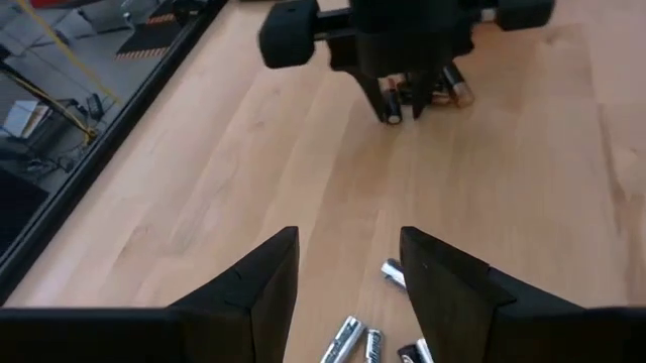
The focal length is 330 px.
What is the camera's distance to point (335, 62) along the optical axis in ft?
0.769

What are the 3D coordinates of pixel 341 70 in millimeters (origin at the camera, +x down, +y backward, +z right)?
(-85, -241, 12)

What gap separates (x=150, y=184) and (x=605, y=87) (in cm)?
41.6

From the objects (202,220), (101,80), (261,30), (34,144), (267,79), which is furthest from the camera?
(101,80)

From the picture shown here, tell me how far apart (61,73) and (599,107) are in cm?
403.0

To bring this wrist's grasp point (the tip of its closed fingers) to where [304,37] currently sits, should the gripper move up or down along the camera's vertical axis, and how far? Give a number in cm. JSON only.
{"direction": "up", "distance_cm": 11.7}

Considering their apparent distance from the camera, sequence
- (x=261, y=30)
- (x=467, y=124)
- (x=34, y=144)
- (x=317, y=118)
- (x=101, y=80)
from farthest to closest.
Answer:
(x=101, y=80) → (x=34, y=144) → (x=317, y=118) → (x=467, y=124) → (x=261, y=30)

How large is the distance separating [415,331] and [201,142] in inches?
11.37

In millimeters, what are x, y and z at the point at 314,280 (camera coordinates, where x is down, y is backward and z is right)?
(67, -228, -8)

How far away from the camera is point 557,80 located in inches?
10.03

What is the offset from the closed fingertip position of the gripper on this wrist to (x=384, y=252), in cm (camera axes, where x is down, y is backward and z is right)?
(2.7, -11.4, 3.0)

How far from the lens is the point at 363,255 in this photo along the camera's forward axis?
0.227 m

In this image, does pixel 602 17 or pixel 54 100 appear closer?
pixel 602 17

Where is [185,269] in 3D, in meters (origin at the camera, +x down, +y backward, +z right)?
(0.071, -0.271, -0.117)

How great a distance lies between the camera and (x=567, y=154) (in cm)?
21.9

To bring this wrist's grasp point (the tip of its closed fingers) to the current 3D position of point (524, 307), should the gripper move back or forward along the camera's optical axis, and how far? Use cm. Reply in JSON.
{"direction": "back", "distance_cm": 5.2}

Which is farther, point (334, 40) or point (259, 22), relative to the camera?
point (259, 22)

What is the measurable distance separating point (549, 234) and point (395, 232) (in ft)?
0.304

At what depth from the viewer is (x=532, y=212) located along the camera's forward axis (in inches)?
8.11

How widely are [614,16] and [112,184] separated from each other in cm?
51.8

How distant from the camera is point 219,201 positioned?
0.302m

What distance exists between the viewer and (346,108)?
1.036 ft

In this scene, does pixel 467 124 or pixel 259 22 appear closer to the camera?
pixel 467 124

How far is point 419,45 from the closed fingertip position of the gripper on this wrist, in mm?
112

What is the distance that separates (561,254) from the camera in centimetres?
18.7

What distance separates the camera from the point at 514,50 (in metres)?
0.286

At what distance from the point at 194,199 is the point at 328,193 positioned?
139 millimetres
